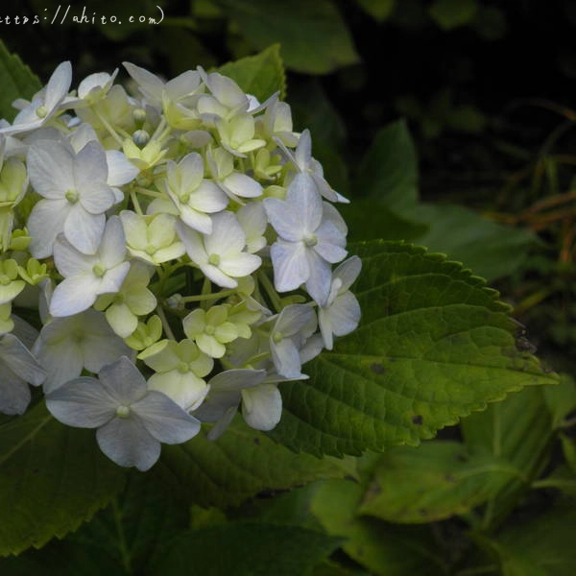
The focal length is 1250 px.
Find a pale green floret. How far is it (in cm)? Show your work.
Position in the image: (129, 300)
Edge pixels: (113, 329), (148, 266)
Span in the image = sqrt((148 - 113)**2 + (329 - 266)**2) = 72 px
Real span ~ 2.1 cm
Depth = focal length * real span / span in the image = 1250 * 2.1 / 72 = 36.5 cm
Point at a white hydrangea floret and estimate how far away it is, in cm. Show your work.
Position in the image: (124, 414)
Edge pixels: (59, 389), (189, 439)
Span in the image = sqrt((189 - 59)**2 + (439 - 389)**2) = 139 px
Real span ~ 4.0 cm
Depth = focal length * real span / span in the image = 1250 * 4.0 / 139 = 36.0 cm
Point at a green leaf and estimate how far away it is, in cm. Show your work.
Position in the image: (407, 357)
Edge pixels: (280, 442), (497, 298)
Span in the image = sqrt((497 - 280)**2 + (442 - 298)**2) = 260 px
Real span ~ 8.4 cm
Depth = focal length * real span / span in the image = 1250 * 8.4 / 260 = 40.4 cm
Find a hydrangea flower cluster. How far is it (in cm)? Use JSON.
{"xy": [134, 258], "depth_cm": 36.3}
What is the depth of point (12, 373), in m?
0.38
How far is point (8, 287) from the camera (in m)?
0.37
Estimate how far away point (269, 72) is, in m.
0.49
